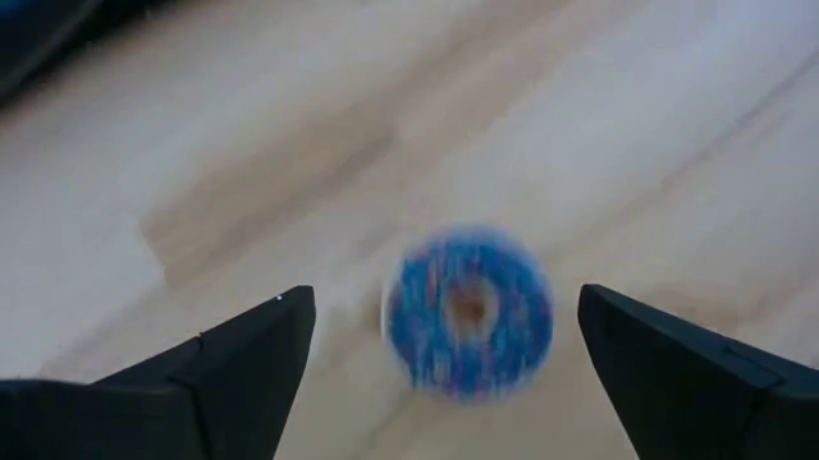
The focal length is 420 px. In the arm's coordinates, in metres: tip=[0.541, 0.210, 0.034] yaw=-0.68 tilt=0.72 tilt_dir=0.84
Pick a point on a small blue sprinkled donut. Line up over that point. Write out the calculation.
Small blue sprinkled donut: at (469, 311)
Going straight down, the gripper lands at: (450, 306)
Gap right in the image ≈ 0.003 m
Gap up in the image ≈ -0.003 m
Image right, in the arm's axes = (cos(yaw), sin(yaw)) = (cos(-0.68), sin(-0.68)) = (0.778, -0.629)
Image up, in the arm's axes = (-sin(yaw), cos(yaw)) = (0.629, 0.778)
Move = gap right × image right + gap up × image up = 0.003 × (0.778, -0.629) + (-0.003) × (0.629, 0.778) = (0.000, -0.004) m
Target = tip + move = (0.541, 0.210) + (0.000, -0.004) = (0.541, 0.206) m
Distance to move = √(0.000² + (-0.004)²) = 0.004 m
Lined up to begin with (within 0.02 m)? 0.004 < 0.02, so yes
